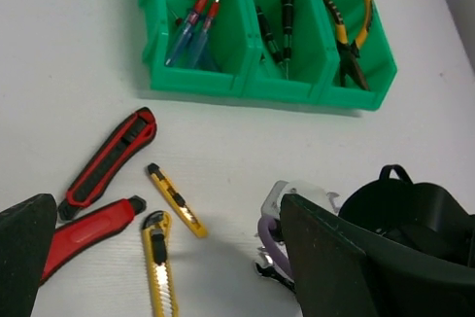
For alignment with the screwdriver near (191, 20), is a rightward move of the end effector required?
Yes.
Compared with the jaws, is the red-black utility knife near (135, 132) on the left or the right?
Left.
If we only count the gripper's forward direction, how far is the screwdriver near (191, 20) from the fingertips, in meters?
0.358m.
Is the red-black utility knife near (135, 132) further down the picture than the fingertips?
No.
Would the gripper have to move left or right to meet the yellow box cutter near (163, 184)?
Left.
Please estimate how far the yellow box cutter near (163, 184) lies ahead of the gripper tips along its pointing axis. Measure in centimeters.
16.9cm.
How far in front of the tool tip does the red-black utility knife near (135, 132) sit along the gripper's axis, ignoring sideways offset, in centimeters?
20.9cm.
